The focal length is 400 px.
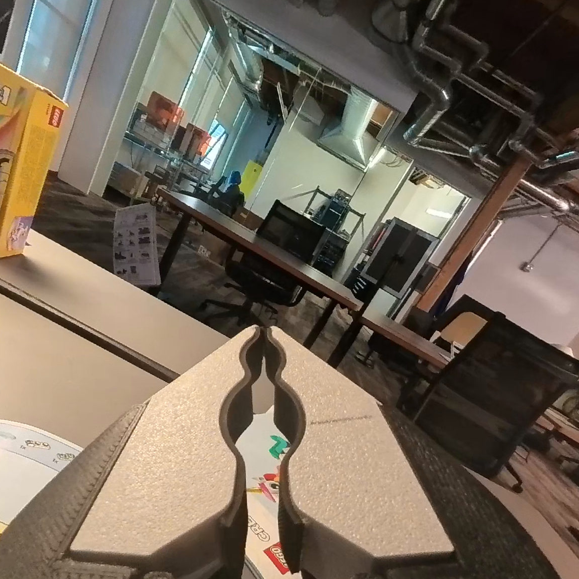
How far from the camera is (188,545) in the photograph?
58mm

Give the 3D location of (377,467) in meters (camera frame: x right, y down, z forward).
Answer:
(0.017, 0.036, 0.075)

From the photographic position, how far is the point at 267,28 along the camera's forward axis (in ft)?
15.586

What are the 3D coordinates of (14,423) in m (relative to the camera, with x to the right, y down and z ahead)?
(-0.129, 0.064, 0.172)

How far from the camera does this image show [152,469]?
72 mm

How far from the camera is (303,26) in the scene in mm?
4735

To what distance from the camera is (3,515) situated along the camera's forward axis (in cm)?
12.8

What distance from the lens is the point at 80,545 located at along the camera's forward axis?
0.057 meters

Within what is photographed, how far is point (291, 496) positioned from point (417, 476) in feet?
0.082

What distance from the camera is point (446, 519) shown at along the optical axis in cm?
6.5

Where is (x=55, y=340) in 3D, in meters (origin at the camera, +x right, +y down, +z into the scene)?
(-0.166, 0.039, 0.276)

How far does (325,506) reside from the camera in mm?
66

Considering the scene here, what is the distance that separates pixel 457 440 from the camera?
6.038 ft

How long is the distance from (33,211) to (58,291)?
3.31 inches
